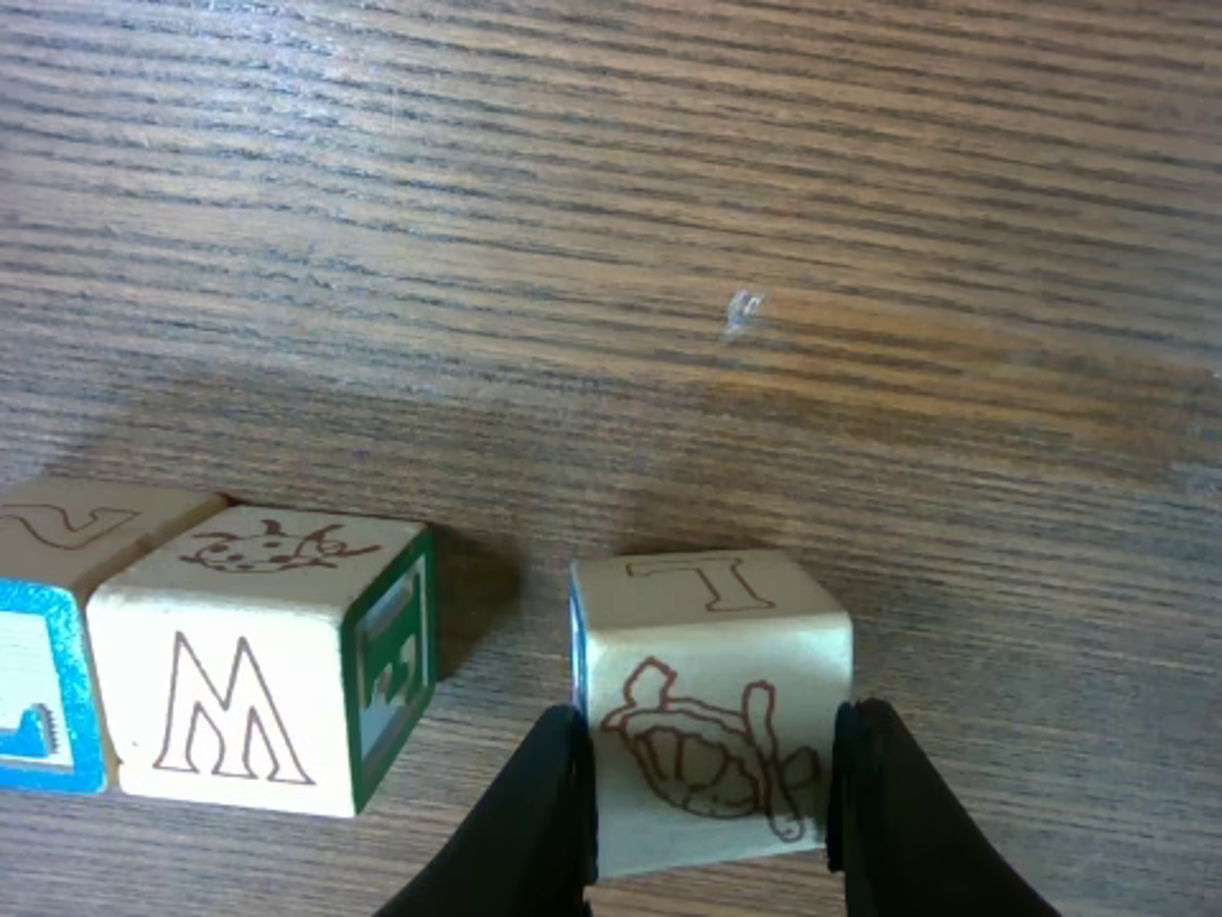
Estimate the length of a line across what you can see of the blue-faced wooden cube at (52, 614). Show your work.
Actual size ≈ 4.2 cm
Edge pixels: (37, 787), (65, 480)
Apparent size = sqrt((65 - 37)^2 + (787 - 480)^2) = 308 px
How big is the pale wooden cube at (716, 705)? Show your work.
Actual size ≈ 3.8 cm
Edge pixels: (707, 554), (726, 860)
Apparent size = sqrt((726 - 707)^2 + (860 - 554)^2) = 307 px
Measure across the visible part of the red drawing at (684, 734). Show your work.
Actual size ≈ 2.6 cm
Edge pixels: (609, 713), (820, 774)
Apparent size = sqrt((820 - 609)^2 + (774 - 713)^2) = 220 px
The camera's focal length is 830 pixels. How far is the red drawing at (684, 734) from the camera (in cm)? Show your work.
Distance = focal length * actual size / apparent size = 830 * 2.6 / 220 = 9.8 cm
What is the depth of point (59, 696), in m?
0.10
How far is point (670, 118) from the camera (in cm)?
10.3
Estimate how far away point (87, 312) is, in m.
0.11
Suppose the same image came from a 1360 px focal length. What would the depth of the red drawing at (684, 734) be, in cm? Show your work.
Distance = focal length * actual size / apparent size = 1360 * 2.6 / 220 = 16.1 cm
